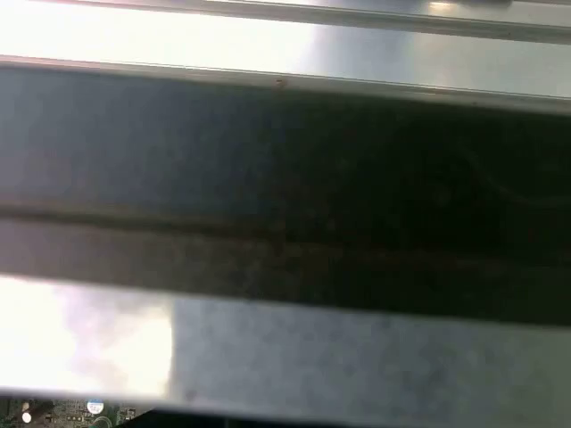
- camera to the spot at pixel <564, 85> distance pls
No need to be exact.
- Somewhere near 0.19 meters.
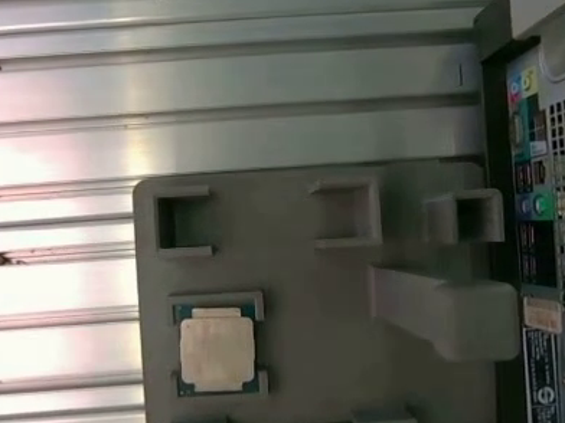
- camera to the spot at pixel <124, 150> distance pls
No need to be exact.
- Somewhere near 0.35 meters.
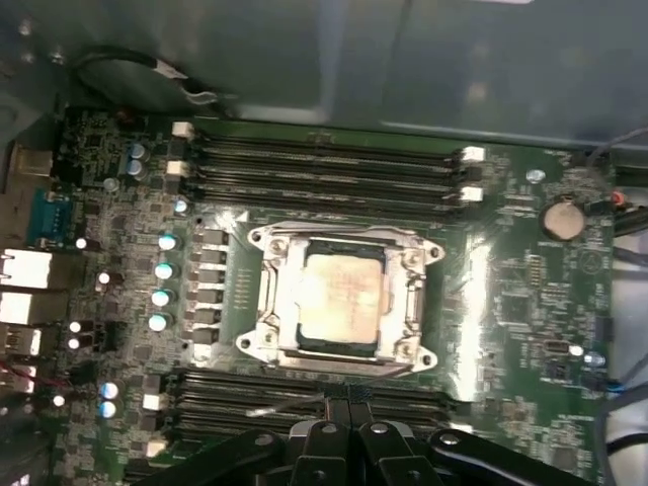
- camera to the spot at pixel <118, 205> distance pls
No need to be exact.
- Somewhere near 0.22 meters.
